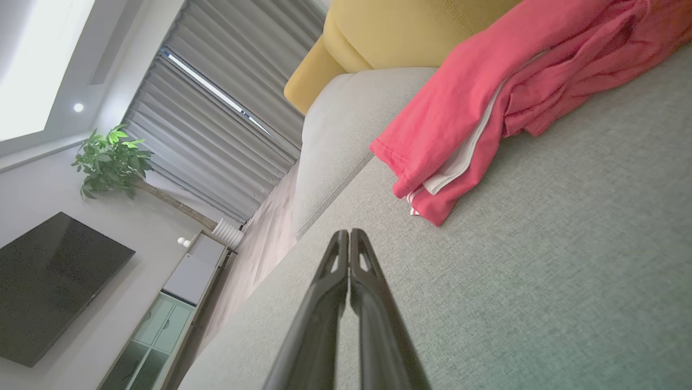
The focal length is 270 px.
Q: Can you tell how far the plant at pixel (x=111, y=159) is from the camera? [centimeters] Just the number.
A: 265.6
Q: Depth of the garment at pixel (x=486, y=102) from the viewer? [centimeters] Just the number.
A: 18.6
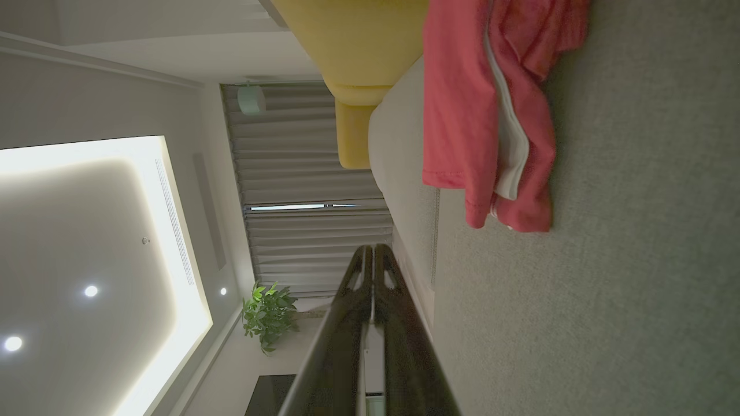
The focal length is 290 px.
Q: Can you tell how far the garment at pixel (x=479, y=109) is from the camera? [centimeters] Just the number.
A: 16.0
Q: Depth of the spot at pixel (x=581, y=115) from the viewer? [centimeters] Just the number.
A: 14.0
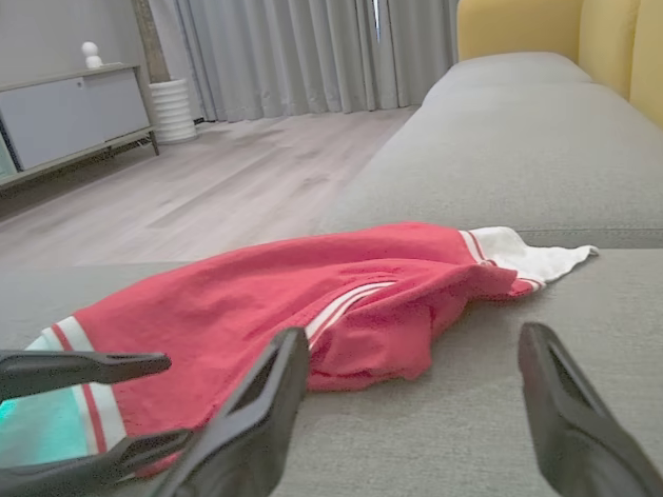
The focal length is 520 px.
Q: Can you tell how far the spot at pixel (x=519, y=38) is from the camera? [centimeters] Just the number.
A: 252.3
Q: Depth of the spot at pixel (x=644, y=136) from the viewer? [centimeters] Just the number.
A: 79.1
